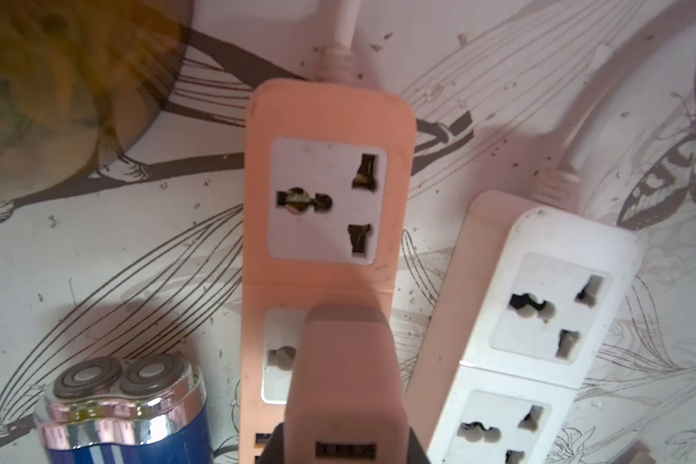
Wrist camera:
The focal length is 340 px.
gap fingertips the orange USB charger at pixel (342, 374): 0.03 m.
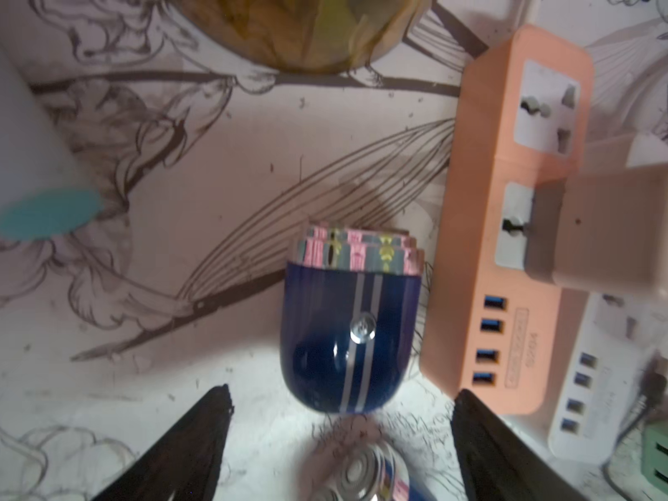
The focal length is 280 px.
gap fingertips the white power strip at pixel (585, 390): 0.13 m.
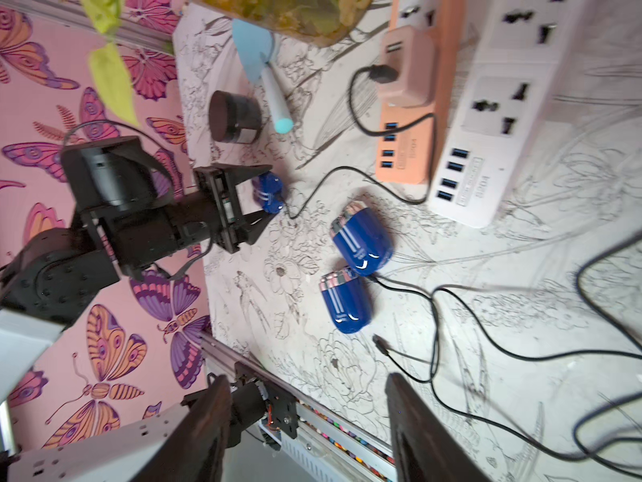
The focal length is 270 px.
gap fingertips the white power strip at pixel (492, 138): 0.20 m.
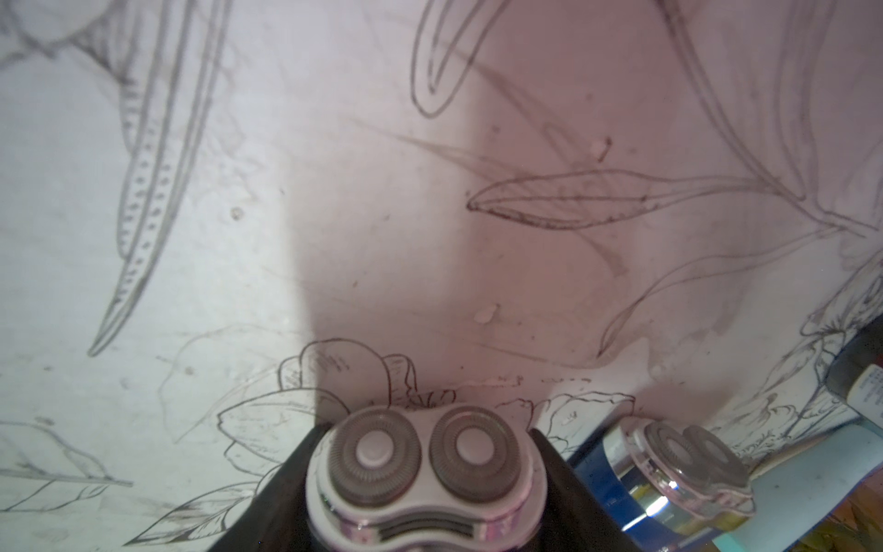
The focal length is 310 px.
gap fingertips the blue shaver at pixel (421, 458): 0.03 m.
